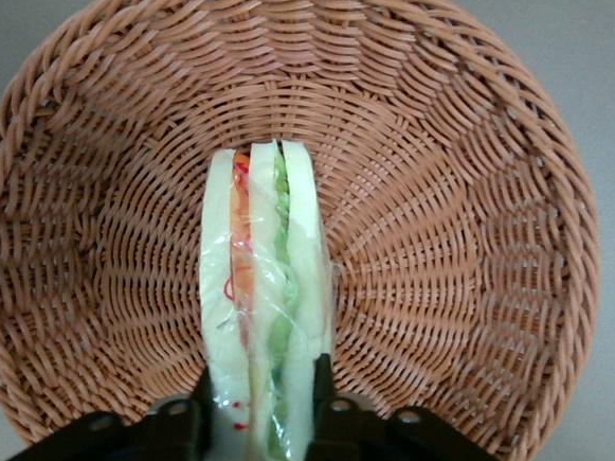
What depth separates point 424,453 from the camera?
96 millimetres

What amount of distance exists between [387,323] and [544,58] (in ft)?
0.537

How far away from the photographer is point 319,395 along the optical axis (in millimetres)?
127

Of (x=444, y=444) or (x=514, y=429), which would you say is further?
(x=514, y=429)

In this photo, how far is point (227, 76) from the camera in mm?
210

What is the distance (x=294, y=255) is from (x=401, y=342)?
0.369 ft

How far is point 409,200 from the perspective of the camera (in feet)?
0.711

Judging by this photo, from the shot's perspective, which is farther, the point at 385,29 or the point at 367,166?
the point at 367,166

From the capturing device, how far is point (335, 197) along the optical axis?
0.220 meters

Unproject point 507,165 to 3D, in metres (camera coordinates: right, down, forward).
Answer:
(0.093, -0.030, 0.188)

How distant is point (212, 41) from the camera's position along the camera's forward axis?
192mm

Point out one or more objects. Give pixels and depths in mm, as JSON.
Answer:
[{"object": "sandwich", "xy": [263, 319], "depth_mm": 137}, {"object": "basket", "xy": [454, 190], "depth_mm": 215}]

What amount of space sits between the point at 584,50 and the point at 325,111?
13.9cm

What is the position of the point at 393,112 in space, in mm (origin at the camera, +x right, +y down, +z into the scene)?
(44, -61, 212)

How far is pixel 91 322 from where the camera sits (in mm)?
241

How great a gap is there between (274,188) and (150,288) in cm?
12.1

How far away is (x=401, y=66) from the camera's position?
0.616 feet

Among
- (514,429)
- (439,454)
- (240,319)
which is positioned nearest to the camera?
(439,454)
